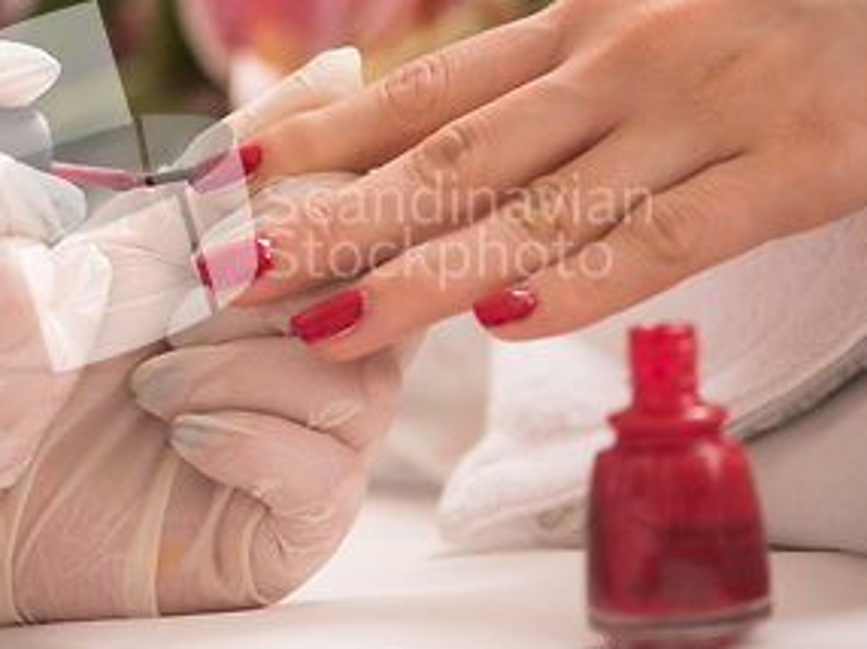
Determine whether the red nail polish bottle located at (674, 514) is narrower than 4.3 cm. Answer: yes
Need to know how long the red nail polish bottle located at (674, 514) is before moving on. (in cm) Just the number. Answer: 5.4
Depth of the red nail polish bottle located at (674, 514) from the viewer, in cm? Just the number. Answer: 33.4
